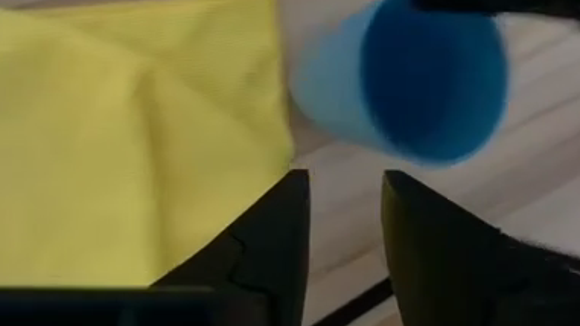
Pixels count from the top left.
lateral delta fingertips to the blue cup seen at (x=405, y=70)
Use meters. 0.039 m right
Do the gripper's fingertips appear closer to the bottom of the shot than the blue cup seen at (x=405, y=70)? Yes
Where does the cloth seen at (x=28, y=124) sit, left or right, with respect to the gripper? Left
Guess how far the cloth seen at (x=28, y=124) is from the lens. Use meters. 0.253 m
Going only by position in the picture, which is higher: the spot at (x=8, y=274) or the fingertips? The fingertips
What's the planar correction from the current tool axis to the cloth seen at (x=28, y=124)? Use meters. 0.154 m left; 0.036 m down
